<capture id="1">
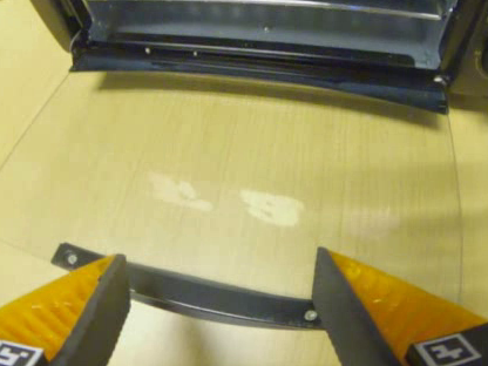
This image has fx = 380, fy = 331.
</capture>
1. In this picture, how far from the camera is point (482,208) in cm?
Approximately 22.2 centimetres
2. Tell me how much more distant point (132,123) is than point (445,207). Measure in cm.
Approximately 5.6 centimetres
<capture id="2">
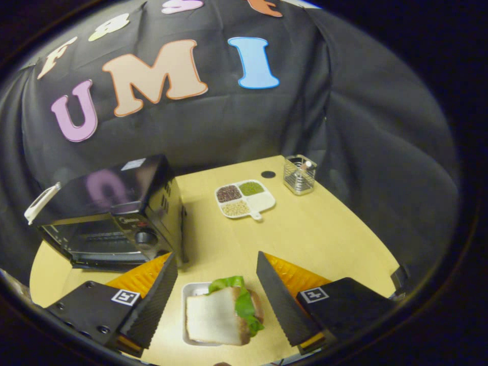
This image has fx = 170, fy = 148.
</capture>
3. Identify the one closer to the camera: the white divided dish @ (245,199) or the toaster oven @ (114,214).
The toaster oven
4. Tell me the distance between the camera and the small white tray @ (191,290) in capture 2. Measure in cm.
Approximately 24.1 centimetres
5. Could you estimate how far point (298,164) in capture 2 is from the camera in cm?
Approximately 55.1 centimetres
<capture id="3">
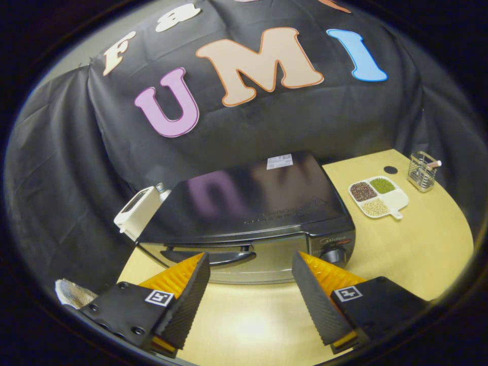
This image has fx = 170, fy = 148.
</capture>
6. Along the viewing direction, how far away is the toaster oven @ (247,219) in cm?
Approximately 20.7 centimetres
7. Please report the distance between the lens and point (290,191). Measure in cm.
Approximately 22.6 centimetres
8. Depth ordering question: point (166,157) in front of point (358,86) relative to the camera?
No
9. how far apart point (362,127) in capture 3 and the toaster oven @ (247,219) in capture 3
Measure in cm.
Approximately 61.6 centimetres
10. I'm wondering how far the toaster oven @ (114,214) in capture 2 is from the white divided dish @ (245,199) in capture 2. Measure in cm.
Approximately 35.2 centimetres
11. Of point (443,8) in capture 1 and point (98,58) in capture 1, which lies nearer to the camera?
Point (443,8) in capture 1
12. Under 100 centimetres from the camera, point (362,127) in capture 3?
Yes
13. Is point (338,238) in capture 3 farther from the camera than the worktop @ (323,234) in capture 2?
No
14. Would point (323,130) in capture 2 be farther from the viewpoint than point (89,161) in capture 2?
Yes
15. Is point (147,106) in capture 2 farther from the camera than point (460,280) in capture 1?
Yes
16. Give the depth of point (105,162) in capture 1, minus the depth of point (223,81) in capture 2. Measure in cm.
-24.9 centimetres
